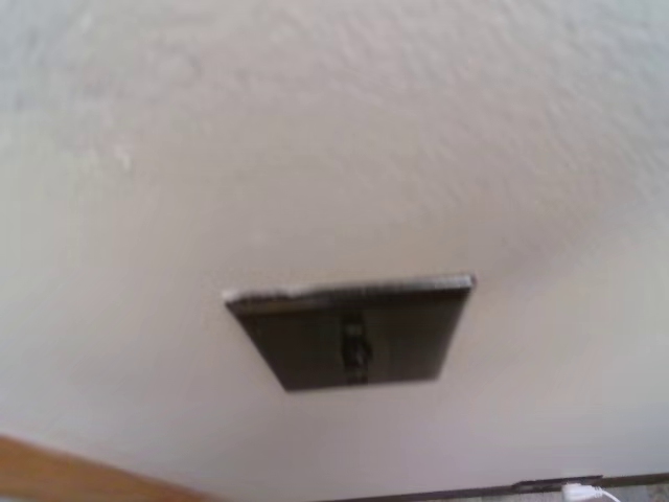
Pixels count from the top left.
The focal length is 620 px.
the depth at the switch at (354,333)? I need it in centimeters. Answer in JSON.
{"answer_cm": 21.4}
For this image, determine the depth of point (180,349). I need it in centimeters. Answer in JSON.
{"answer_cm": 22.5}
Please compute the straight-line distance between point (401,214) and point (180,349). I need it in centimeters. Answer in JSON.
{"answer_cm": 11.5}
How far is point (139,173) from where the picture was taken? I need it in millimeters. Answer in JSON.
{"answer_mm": 127}
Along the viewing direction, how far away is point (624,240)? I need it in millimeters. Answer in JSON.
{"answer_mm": 165}
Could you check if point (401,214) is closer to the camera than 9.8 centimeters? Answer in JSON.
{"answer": false}
